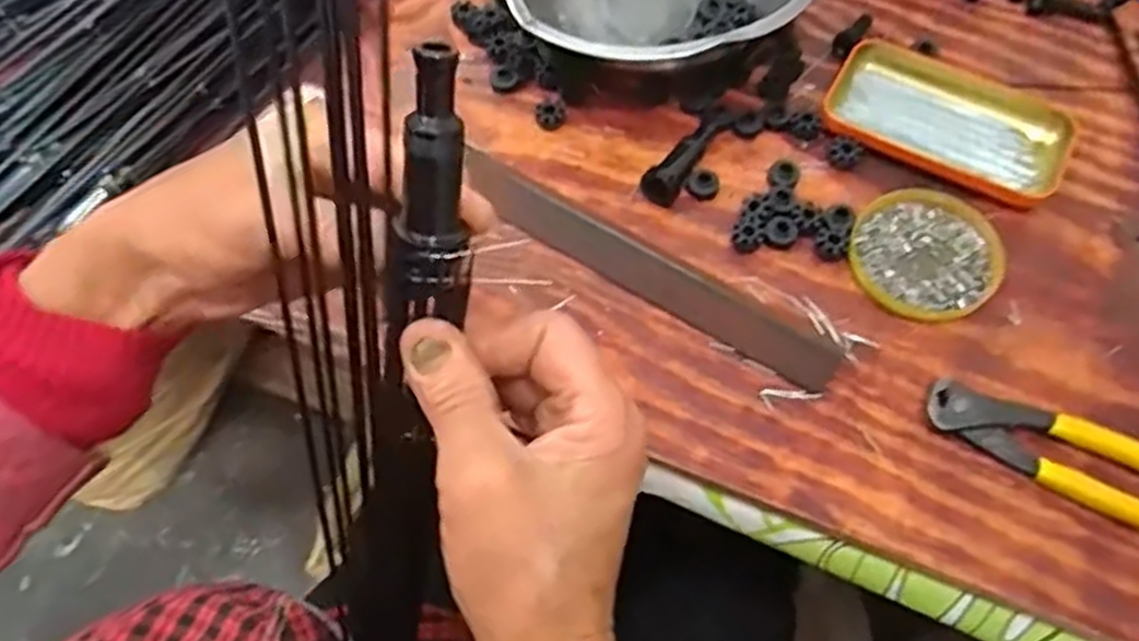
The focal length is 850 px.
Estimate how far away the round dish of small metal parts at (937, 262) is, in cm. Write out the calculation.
Opposite edges: (848, 254), (1006, 254)
Physical size: about 9.2 cm
Size in the image = 1006 - 848 = 158 px
Distance from the camera = focal length * physical size / size in the image = 850 * 9.2 / 158 = 49.5 cm
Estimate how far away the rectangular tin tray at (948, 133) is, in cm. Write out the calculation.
Opposite edges: (836, 76), (1066, 168)
Physical size: about 15.6 cm
Size in the image = sqrt((1066 - 836)^2 + (168 - 76)^2) = 248 px
Distance from the camera = focal length * physical size / size in the image = 850 * 15.6 / 248 = 53.5 cm
